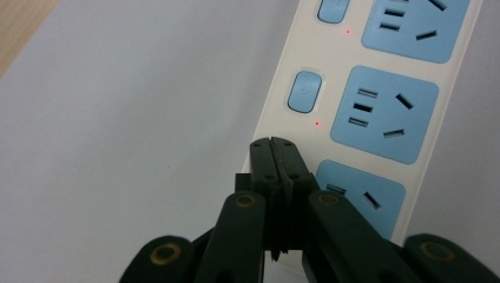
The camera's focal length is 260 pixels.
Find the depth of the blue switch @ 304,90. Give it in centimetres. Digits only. 11.3
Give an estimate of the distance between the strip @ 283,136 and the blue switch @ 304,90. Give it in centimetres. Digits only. 2.2
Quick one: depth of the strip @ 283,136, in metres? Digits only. 0.113
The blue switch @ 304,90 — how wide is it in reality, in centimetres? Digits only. 1.1
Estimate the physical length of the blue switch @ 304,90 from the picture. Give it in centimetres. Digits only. 1.8
